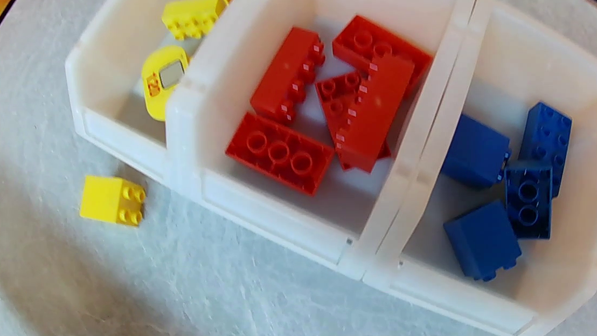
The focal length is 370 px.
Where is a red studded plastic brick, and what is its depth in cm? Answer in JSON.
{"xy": [266, 145], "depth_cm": 22.5}
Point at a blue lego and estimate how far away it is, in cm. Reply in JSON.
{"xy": [484, 241], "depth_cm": 19.4}
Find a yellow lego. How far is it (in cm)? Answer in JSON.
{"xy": [110, 199], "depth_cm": 22.0}
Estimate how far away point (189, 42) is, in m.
0.273
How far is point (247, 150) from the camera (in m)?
0.228
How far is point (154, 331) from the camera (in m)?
0.228
